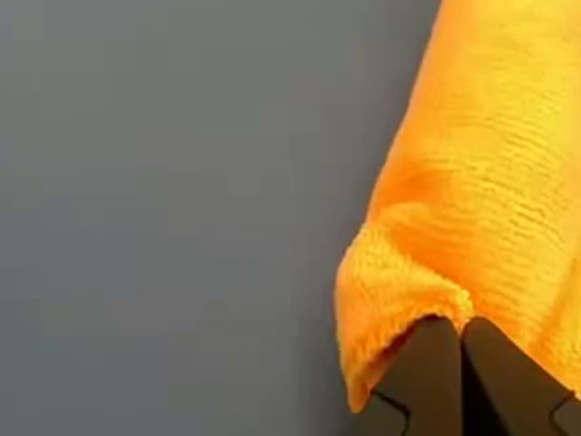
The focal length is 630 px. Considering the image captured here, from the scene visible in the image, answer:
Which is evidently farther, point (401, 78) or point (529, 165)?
point (401, 78)

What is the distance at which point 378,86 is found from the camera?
215 millimetres

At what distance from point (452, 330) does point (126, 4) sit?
7.46 inches

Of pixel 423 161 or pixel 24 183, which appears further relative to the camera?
pixel 24 183

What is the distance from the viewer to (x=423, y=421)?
0.218 feet

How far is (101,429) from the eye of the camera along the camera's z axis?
0.470 ft

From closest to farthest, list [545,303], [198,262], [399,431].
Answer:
[399,431] < [545,303] < [198,262]

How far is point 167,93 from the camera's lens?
212mm

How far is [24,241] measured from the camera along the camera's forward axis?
17.5 centimetres

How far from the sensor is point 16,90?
0.696 feet

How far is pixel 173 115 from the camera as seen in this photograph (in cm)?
20.6

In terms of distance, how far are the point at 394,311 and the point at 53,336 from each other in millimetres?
90

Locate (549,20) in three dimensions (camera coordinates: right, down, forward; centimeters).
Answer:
(6.4, -4.9, 15.0)

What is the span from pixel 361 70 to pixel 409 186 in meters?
0.099

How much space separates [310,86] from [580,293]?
121 mm

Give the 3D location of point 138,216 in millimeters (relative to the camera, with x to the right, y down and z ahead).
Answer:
(-40, 0, 181)

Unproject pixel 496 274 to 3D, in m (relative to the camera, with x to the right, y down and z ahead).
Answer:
(0.039, 0.011, 0.116)

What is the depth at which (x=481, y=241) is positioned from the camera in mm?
119

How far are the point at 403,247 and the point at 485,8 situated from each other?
73 millimetres

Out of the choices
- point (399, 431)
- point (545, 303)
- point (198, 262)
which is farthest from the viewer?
point (198, 262)

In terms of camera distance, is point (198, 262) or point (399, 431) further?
point (198, 262)

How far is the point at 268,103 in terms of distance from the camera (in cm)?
20.9

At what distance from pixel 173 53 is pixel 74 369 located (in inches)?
4.54
